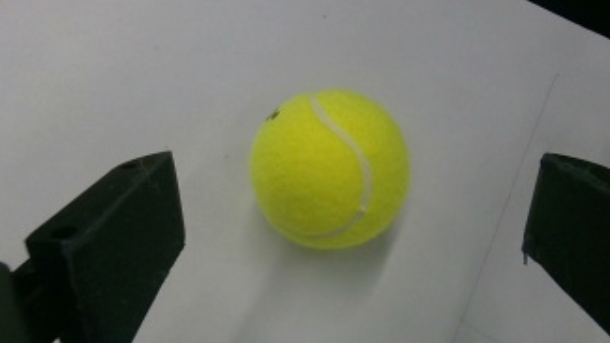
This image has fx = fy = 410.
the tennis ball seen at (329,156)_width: 0.060 m.
